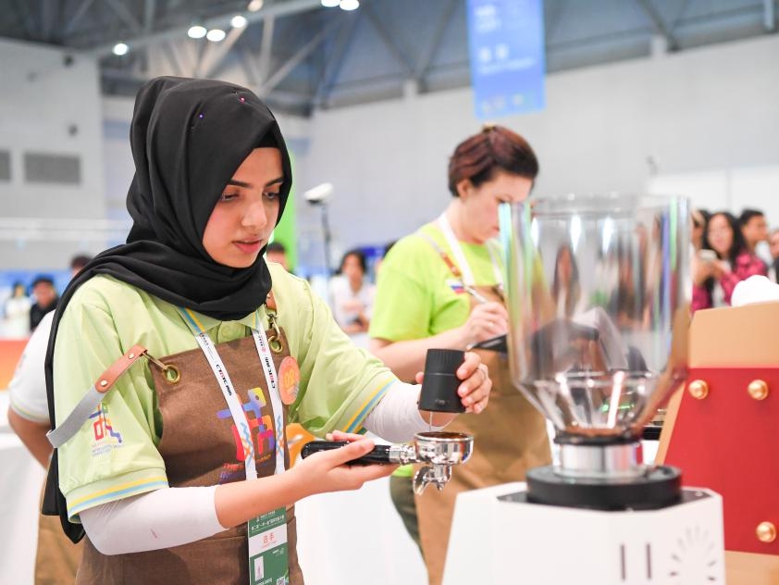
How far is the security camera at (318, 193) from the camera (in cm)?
746.9
